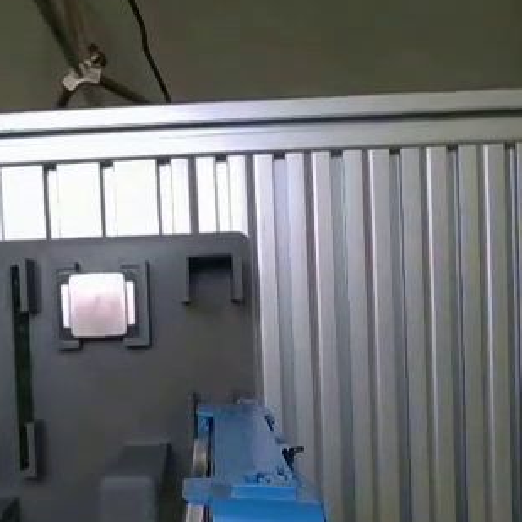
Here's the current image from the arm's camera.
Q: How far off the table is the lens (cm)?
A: 46.2
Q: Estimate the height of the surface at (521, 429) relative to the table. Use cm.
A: 0.0
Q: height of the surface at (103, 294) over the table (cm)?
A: 2.1
